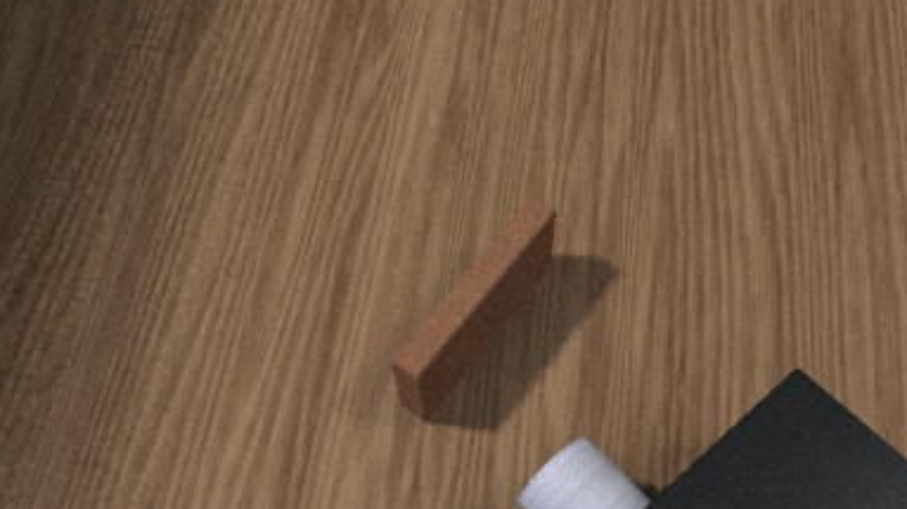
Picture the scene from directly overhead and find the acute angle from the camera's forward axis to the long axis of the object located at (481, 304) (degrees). approx. 40 deg
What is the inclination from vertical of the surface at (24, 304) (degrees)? approx. 90 deg
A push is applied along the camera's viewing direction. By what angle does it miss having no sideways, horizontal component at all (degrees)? approx. 31 deg
